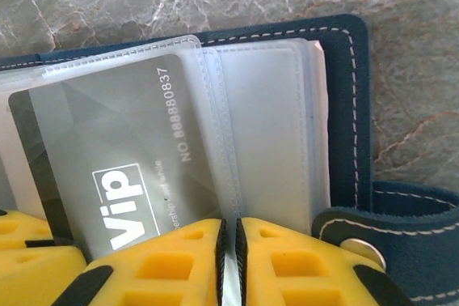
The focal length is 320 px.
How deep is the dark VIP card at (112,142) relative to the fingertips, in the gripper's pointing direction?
The dark VIP card at (112,142) is 10 mm ahead.
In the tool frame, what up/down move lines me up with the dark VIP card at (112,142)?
The up/down offset of the dark VIP card at (112,142) from the tool axis, in the gripper frame, is 24 mm up.
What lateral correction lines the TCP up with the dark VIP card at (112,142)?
For the dark VIP card at (112,142): 35 mm left.
